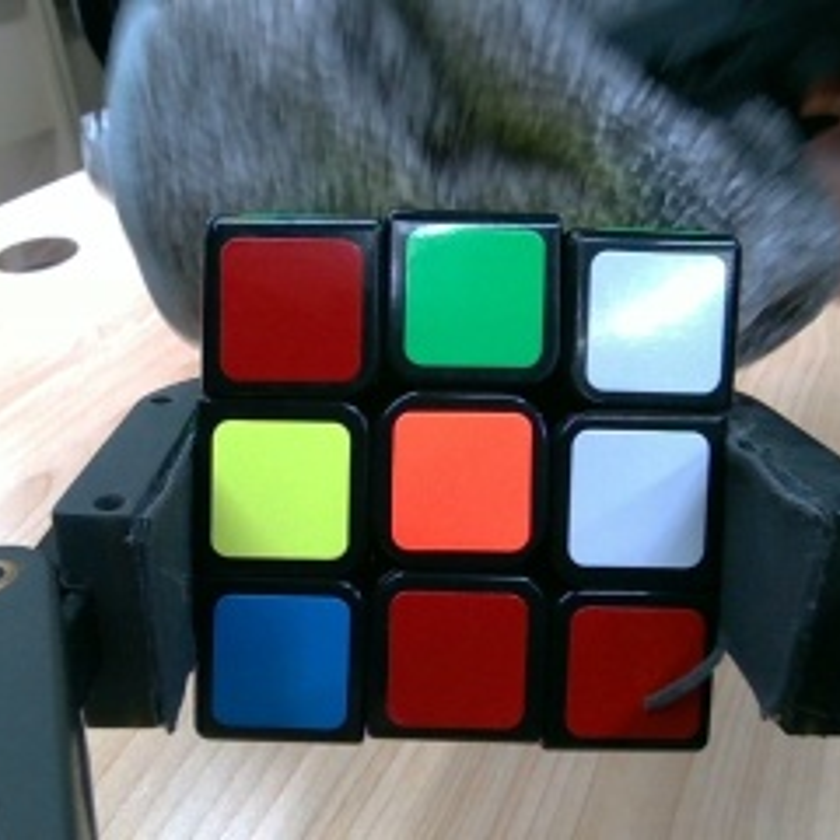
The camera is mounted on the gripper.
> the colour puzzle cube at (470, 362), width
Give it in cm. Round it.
6
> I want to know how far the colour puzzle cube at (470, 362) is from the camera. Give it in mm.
87
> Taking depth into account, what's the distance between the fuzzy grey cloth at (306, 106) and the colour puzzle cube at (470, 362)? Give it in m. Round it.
0.06
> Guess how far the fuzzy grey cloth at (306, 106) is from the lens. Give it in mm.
118
